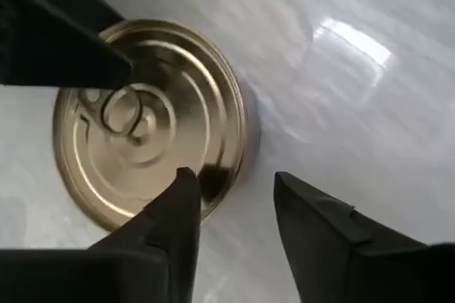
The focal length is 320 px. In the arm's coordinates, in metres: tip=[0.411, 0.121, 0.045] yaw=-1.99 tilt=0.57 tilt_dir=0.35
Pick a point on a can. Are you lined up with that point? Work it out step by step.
Can: at (174, 122)
Going straight down, the gripper lands at: (239, 181)
Offset right in the picture ~ -0.024 m
Offset up in the picture ~ 0.021 m
Picture right, in the arm's axes = (cos(yaw), sin(yaw)) = (cos(-1.99), sin(-1.99)) = (-0.407, -0.913)
Picture up, in the arm's axes = (-sin(yaw), cos(yaw)) = (0.913, -0.407)
Move = offset right * picture right + offset up * picture up = -0.024 * (-0.407, -0.913) + 0.021 * (0.913, -0.407) = (0.029, 0.013) m
New position = tip + move = (0.411, 0.121) + (0.029, 0.013) = (0.440, 0.134) m
Length of the move = sqrt(0.029**2 + 0.013**2) = 0.032 m
Lined up (within 0.02 m)? 0.032 >= 0.02, so no
